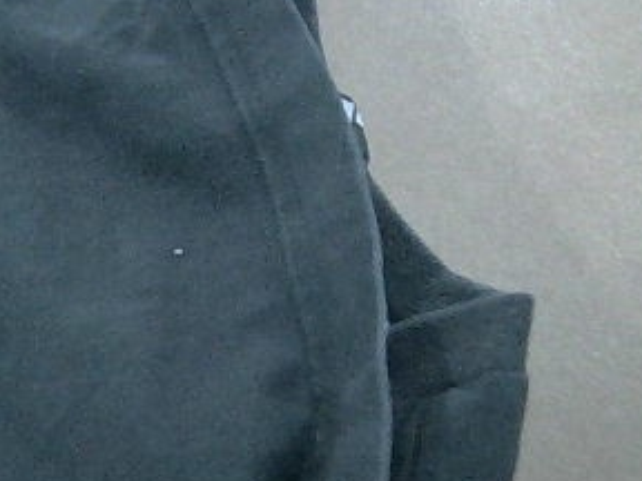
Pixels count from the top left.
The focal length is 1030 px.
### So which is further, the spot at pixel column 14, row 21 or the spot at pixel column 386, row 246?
the spot at pixel column 14, row 21

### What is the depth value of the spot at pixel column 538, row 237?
24.5cm

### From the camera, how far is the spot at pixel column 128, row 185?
25.3cm

